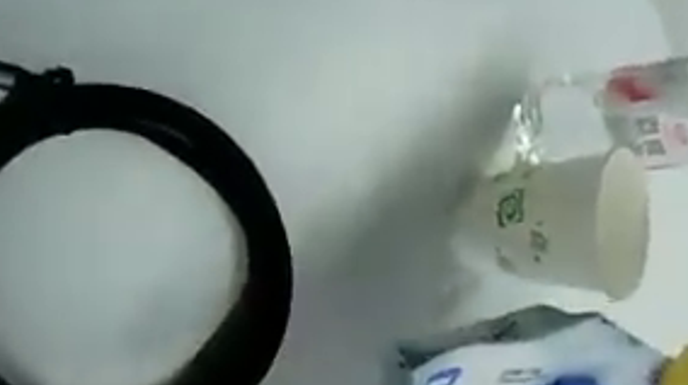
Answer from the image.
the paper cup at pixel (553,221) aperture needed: 0.054 m
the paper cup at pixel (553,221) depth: 0.217 m
